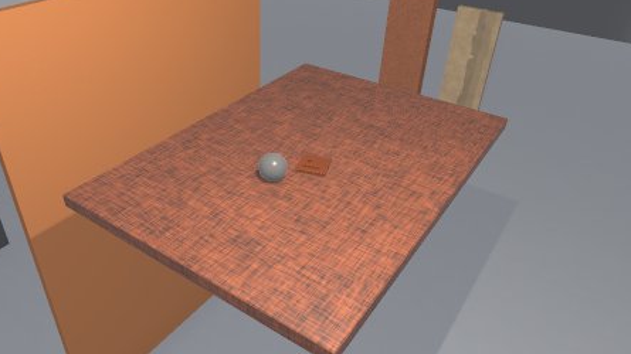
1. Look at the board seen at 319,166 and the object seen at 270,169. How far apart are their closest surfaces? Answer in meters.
0.029
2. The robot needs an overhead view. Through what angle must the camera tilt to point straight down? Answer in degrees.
56
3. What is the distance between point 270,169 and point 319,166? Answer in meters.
0.123
